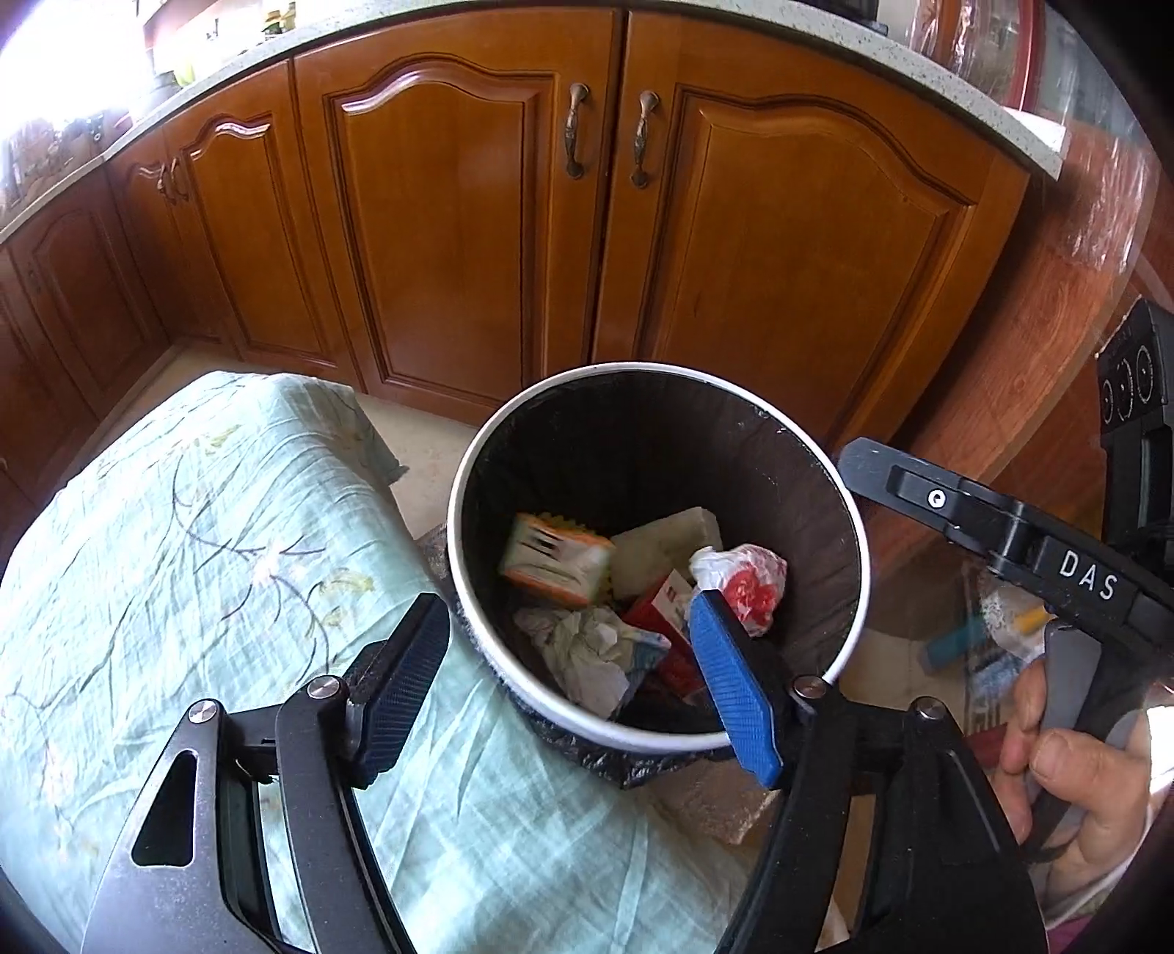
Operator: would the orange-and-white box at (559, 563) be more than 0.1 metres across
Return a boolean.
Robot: False
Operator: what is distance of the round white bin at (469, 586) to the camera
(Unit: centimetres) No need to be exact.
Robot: About 16 centimetres
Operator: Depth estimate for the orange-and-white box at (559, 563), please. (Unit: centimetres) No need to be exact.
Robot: About 22 centimetres
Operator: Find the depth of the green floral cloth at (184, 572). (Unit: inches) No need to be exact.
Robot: About 7 inches
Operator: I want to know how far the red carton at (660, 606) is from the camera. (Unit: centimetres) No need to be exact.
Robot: About 24 centimetres
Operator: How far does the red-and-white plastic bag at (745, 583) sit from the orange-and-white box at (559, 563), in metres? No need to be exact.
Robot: About 0.10 metres
